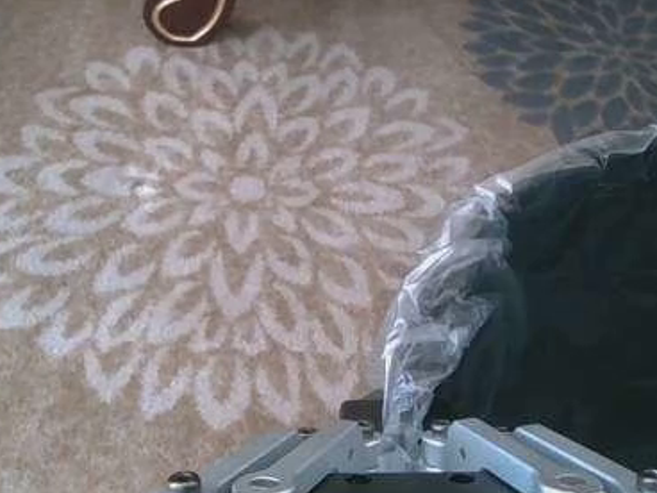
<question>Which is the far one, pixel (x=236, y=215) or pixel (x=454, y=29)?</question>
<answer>Pixel (x=454, y=29).</answer>
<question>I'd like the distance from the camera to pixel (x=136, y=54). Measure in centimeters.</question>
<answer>72.7 cm.</answer>
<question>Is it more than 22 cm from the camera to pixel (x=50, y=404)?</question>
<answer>Yep.</answer>
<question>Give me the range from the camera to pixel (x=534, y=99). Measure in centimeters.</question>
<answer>74.9 cm.</answer>
